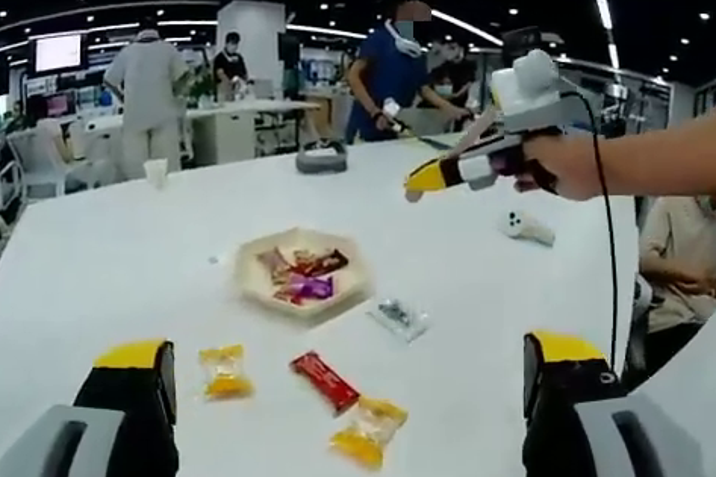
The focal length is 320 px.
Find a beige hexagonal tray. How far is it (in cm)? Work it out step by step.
Location: (252, 277)
Opposite edges: (235, 272), (368, 272)
Apparent span = 368 − 235 = 133 px
Actual span ≈ 20.2 cm
Distance = focal length × actual span ÷ apparent span = 320 × 20.2 ÷ 133 = 48.6 cm
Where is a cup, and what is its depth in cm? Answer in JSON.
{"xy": [155, 168], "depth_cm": 77.7}
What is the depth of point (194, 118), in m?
2.83
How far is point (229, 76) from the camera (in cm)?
374.4
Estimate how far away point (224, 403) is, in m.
0.26
